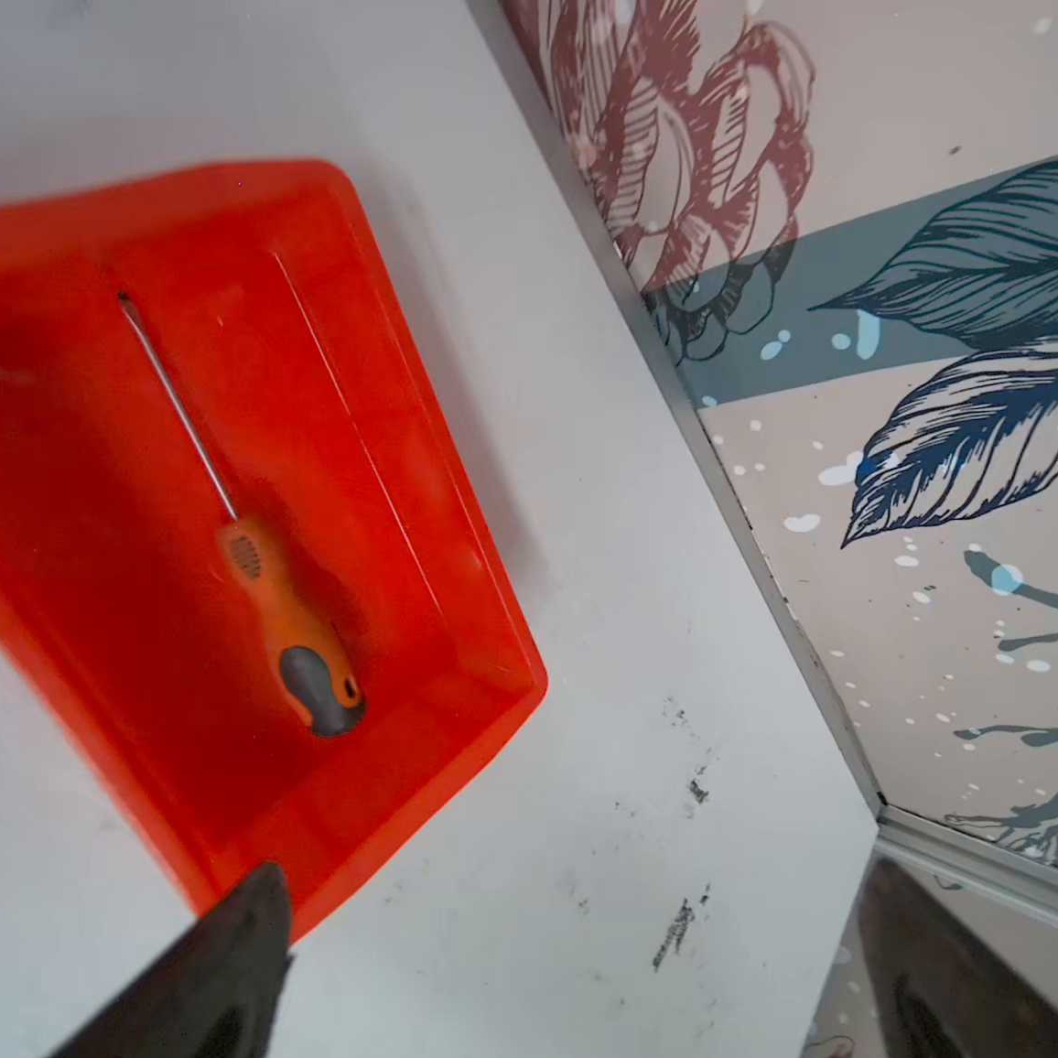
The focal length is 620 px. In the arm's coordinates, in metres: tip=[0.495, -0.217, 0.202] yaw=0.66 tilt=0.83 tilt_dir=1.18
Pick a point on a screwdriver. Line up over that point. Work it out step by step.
Screwdriver: pixel (277, 590)
Where the gripper would land: (219, 653)
Gap right in the image ≈ 0.017 m
Gap up in the image ≈ 0.021 m
Image right, in the arm's axes = (cos(yaw), sin(yaw)) = (cos(0.66), sin(0.66)) = (0.790, 0.613)
Image up, in the arm's axes = (-sin(yaw), cos(yaw)) = (-0.613, 0.790)
Move = gap right * image right + gap up * image up = 0.017 * (0.790, 0.613) + 0.021 * (-0.613, 0.790) = (0.001, 0.027) m
New position = tip + move = (0.495, -0.217) + (0.001, 0.027) = (0.496, -0.190) m
Length of the move = sqrt(0.001^2 + 0.027^2) = 0.027 m
Lined up before moving (within 0.02 m)? 0.027 >= 0.02, so no
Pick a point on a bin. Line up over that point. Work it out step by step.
Bin: pixel (10, 220)
Where the gripper would land: (219, 653)
Gap right in the image ≈ -0.051 m
Gap up in the image ≈ 0.113 m
Image right, in the arm's axes = (cos(yaw), sin(yaw)) = (cos(0.66), sin(0.66)) = (0.790, 0.613)
Image up, in the arm's axes = (-sin(yaw), cos(yaw)) = (-0.613, 0.790)
Move = gap right * image right + gap up * image up = -0.051 * (0.790, 0.613) + 0.113 * (-0.613, 0.790) = (-0.110, 0.058) m
New position = tip + move = (0.495, -0.217) + (-0.110, 0.058) = (0.385, -0.159) m
Length of the move = sqrt((-0.110)^2 + 0.058^2) = 0.124 m
Lined up before moving (within 0.02 m)? 0.124 >= 0.02, so no
